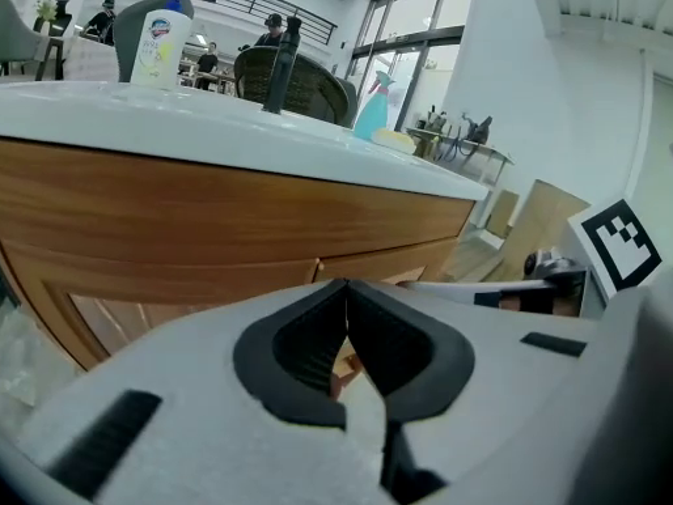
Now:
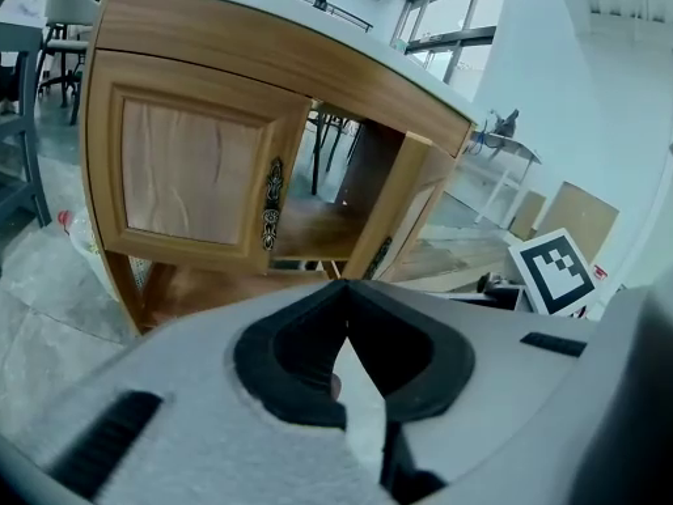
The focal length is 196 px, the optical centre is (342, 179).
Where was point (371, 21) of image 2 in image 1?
[335, 21]
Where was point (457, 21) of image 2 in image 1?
[423, 20]
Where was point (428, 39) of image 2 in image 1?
[395, 40]
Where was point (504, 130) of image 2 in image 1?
[478, 136]
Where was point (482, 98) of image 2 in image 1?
[452, 100]
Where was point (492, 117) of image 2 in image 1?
[465, 122]
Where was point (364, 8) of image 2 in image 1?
[328, 8]
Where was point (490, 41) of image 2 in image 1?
[458, 41]
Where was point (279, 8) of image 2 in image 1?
[248, 154]
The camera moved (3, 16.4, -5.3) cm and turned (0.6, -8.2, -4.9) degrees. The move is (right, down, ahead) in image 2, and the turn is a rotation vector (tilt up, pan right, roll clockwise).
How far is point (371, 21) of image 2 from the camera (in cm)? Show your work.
In image 1: (335, 21)
Lens distortion: too large to triangulate
Depth ≈ 524.3 cm
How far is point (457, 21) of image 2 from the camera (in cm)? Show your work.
In image 1: (423, 20)
Lens distortion: too large to triangulate
Depth ≈ 290.5 cm
